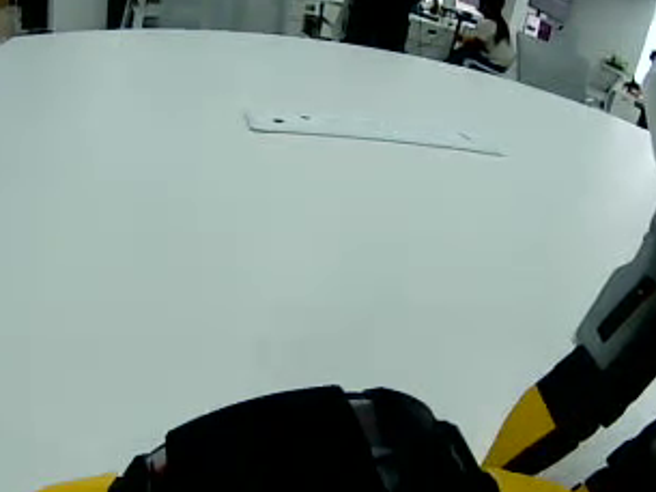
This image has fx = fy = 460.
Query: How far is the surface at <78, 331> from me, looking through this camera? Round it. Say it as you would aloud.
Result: eighteen centimetres
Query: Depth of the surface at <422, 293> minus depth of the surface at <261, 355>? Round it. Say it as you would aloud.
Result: six centimetres
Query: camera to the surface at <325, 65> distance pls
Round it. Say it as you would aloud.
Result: seventy-two centimetres
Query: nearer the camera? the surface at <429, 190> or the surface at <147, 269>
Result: the surface at <147, 269>
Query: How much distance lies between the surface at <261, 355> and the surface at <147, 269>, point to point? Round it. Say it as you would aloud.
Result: eight centimetres
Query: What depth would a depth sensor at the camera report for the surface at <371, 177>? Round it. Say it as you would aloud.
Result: thirty-seven centimetres
